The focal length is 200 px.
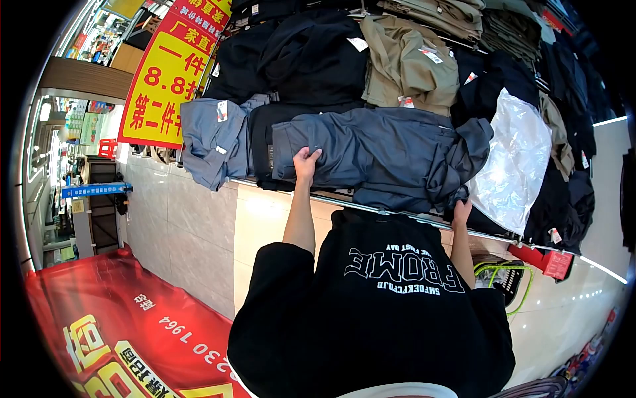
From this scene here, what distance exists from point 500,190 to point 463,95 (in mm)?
337

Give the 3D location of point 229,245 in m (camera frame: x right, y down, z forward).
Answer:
(-0.892, 0.412, 1.698)

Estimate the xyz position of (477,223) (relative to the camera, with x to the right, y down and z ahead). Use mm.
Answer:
(537, 82, 571)

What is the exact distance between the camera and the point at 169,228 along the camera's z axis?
73.27 inches

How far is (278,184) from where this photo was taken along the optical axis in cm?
69.7

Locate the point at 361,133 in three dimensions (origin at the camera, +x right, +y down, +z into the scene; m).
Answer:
(0.115, -0.218, 0.635)

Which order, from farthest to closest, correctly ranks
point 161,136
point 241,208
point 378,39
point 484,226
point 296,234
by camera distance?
point 241,208 → point 161,136 → point 484,226 → point 378,39 → point 296,234

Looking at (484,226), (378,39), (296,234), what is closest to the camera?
(296,234)

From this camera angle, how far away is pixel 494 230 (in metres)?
0.542

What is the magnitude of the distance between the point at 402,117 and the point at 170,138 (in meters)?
0.961

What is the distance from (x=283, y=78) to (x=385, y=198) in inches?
21.24

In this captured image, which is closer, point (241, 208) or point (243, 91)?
point (243, 91)

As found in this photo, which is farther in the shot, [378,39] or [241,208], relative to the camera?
[241,208]

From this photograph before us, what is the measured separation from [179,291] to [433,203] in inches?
107.87

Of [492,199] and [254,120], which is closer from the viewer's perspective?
[492,199]

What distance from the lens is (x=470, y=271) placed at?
0.396 metres

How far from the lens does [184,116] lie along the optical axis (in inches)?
26.91

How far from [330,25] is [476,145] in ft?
1.867

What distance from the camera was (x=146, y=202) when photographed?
1.941m

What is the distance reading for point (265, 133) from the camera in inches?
26.32

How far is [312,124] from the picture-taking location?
59.2cm

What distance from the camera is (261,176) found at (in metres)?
0.705

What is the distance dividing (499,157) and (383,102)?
441mm
